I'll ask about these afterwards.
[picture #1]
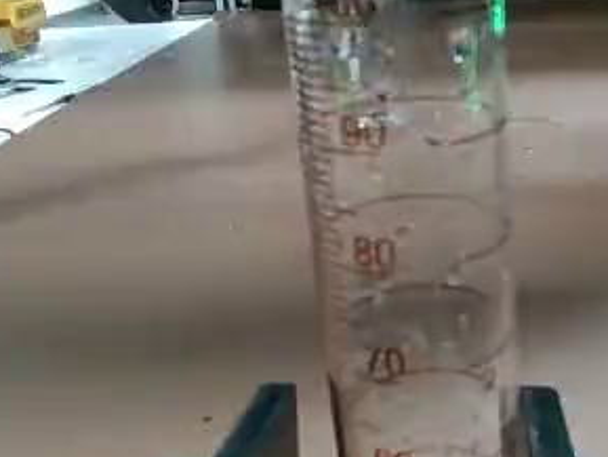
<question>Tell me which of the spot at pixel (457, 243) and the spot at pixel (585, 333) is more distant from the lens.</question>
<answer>spot at pixel (585, 333)</answer>
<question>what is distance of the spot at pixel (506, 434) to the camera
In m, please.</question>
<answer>0.122</answer>
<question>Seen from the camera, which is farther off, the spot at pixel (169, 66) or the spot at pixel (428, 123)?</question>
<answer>spot at pixel (169, 66)</answer>
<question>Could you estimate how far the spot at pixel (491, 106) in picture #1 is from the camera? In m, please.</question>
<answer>0.104</answer>
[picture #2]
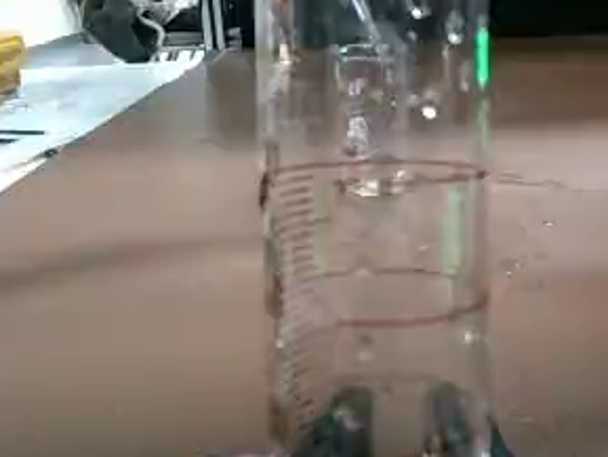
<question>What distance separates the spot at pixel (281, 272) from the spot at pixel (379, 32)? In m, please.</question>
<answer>0.033</answer>
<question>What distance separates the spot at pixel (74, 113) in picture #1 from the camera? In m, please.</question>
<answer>0.922</answer>
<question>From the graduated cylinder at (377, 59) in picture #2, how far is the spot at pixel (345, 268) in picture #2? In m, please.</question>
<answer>0.027</answer>
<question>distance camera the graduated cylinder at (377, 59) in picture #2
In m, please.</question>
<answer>0.100</answer>
